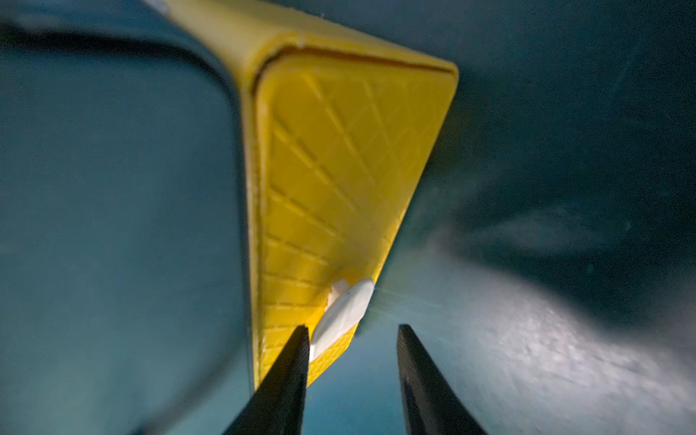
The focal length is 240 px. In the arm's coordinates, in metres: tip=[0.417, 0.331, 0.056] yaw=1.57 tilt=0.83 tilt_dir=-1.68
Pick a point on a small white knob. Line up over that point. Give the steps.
Small white knob: at (345, 316)
Spot straight below the gripper: (418, 299)
Gap right in the image: about -0.012 m
Gap up in the image: about 0.005 m (as if seen from straight overhead; perspective puts the point's pixel below the landing spot)
Image right, in the arm's axes = (cos(yaw), sin(yaw)) = (cos(1.57), sin(1.57)) = (0.001, 1.000)
Image up, in the arm's axes = (-sin(yaw), cos(yaw)) = (-1.000, 0.001)
Move = gap right * image right + gap up * image up = -0.012 * (0.001, 1.000) + 0.005 * (-1.000, 0.001) = (-0.005, -0.012) m
Target = tip + move = (0.417, 0.331) + (-0.005, -0.012) = (0.412, 0.319) m
Length of the move = sqrt((-0.005)^2 + (-0.012)^2) = 0.013 m
Already lined up (within 0.02 m)? 0.013 < 0.02, so yes
